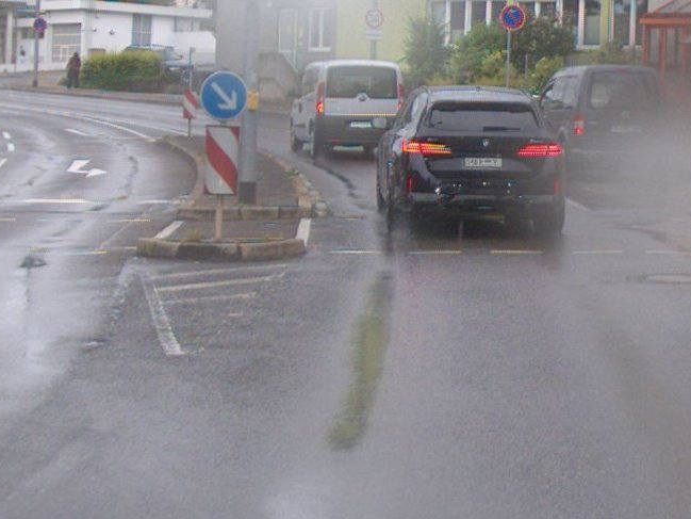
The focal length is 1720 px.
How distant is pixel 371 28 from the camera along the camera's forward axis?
52987mm

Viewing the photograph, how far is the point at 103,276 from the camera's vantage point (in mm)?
13989

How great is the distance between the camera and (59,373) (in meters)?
9.56

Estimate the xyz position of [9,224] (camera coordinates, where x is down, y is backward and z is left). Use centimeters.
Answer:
(-38, -1906, 353)

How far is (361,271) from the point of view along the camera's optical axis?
1447 cm

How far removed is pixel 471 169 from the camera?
17.2 m

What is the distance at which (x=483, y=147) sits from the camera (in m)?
17.3

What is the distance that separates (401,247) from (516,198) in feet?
4.19

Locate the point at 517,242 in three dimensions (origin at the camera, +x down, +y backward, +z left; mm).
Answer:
(-157, -17324, -1723)

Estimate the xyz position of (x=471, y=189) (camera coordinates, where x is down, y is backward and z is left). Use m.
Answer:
(-0.66, -17.17, -1.25)

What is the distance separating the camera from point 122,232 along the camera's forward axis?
17996 mm

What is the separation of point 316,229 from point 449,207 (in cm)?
158

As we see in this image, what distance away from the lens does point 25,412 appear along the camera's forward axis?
8476 mm

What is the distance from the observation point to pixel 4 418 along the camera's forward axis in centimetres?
831
